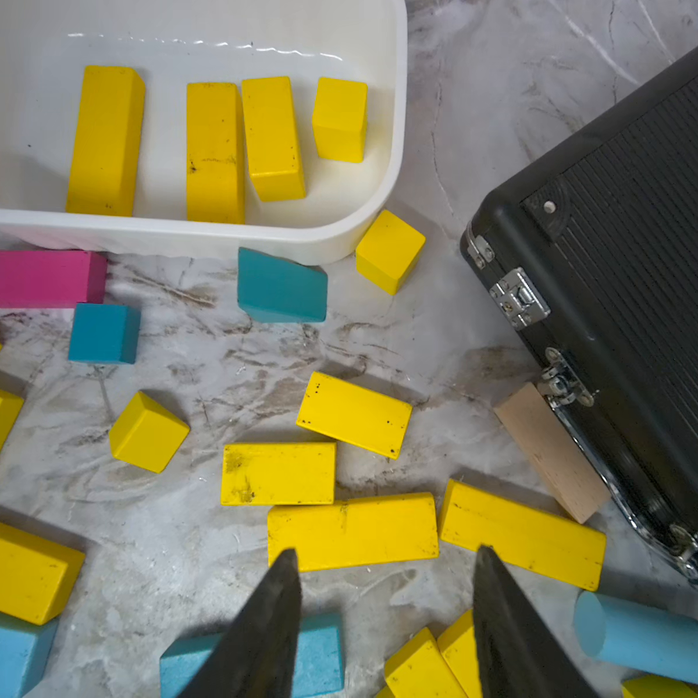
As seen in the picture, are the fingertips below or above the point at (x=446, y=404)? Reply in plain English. The fingertips appear below the point at (x=446, y=404) in the picture.
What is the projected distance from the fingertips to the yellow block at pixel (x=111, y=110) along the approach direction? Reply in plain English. 7.8 inches forward.
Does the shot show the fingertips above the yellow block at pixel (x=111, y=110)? No.
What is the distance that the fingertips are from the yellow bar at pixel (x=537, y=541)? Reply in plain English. That's about 6.1 inches.
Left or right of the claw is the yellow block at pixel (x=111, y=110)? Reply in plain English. Looks like left.
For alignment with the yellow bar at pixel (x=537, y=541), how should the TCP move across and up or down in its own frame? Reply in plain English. Go 3.2 inches right and 3.9 inches down.
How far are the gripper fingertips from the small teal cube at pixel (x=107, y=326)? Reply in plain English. Close to 8.2 inches.
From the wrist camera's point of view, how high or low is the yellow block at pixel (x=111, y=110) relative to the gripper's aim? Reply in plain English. Move 4.0 inches up.
